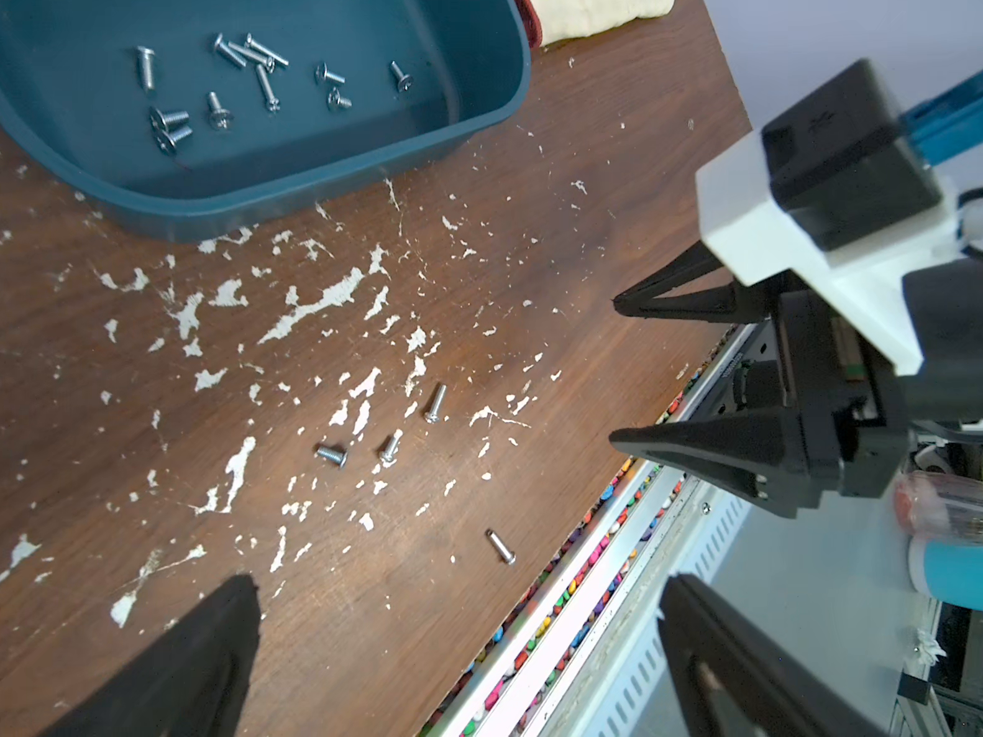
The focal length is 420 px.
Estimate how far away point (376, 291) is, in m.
0.250
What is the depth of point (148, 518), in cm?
18.6
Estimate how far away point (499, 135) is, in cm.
31.0
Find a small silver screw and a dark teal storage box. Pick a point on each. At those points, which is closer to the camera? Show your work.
Small silver screw: at (261, 73), depth ≈ 22.6 cm
Dark teal storage box: at (41, 49), depth ≈ 18.3 cm
Depths: 18.3 < 22.6
Answer: dark teal storage box
